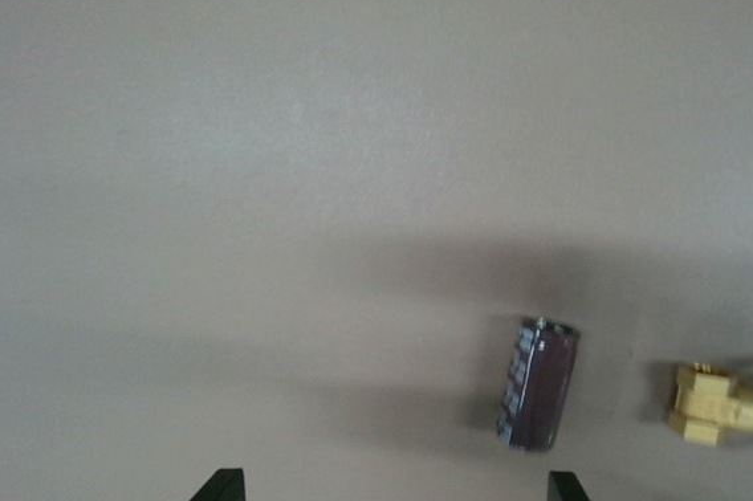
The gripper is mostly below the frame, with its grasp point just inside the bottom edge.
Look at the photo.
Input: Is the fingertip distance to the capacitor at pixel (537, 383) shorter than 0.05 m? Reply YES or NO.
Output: NO
